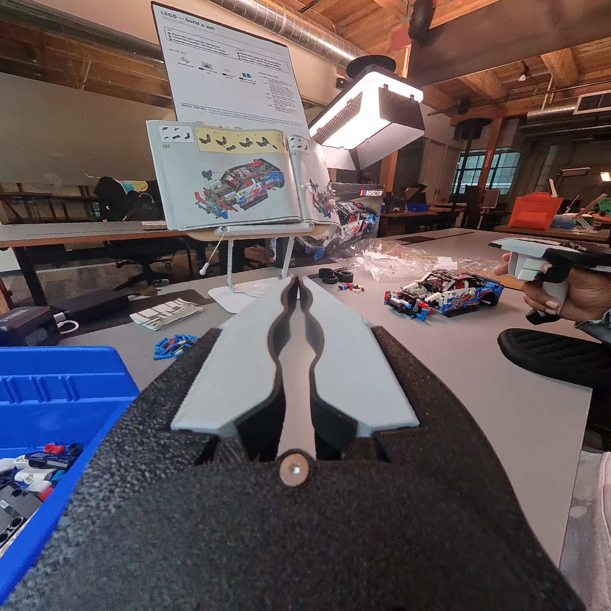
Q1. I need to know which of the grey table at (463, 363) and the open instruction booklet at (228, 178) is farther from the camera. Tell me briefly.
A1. The open instruction booklet, it's more distant.

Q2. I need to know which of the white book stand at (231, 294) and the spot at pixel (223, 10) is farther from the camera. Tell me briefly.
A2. The spot at pixel (223, 10), it's more distant.

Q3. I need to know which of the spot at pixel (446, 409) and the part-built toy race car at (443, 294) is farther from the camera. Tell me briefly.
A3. The part-built toy race car at (443, 294), it's more distant.

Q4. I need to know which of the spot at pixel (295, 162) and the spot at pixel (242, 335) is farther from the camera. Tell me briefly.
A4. The spot at pixel (295, 162), it's more distant.

